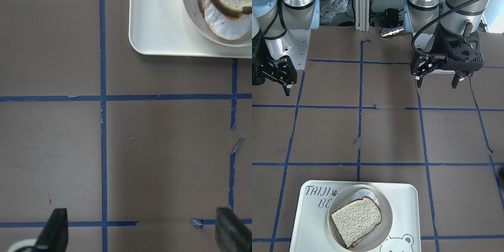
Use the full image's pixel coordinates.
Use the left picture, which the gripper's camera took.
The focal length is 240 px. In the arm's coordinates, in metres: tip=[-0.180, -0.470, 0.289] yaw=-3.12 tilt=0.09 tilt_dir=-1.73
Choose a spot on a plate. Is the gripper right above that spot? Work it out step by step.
Plate: at (224, 42)
Where the gripper would land: (126, 154)
Offset right in the picture ≈ 0.180 m
Offset up in the picture ≈ 0.198 m
Picture right, in the arm's axes = (cos(yaw), sin(yaw)) = (cos(-3.12), sin(-3.12)) = (-1.000, -0.022)
Picture up, in the arm's axes = (-sin(yaw), cos(yaw)) = (0.022, -1.000)
Move = offset right × picture right + offset up × picture up = 0.180 × (-1.000, -0.022) + 0.198 × (0.022, -1.000) = (-0.176, -0.202) m
New position = tip + move = (-0.180, -0.470) + (-0.176, -0.202) = (-0.356, -0.672) m
Length of the move = √((-0.176)² + (-0.202)²) = 0.268 m
Lined up (within 0.02 m)? 0.268 ≥ 0.02, so no
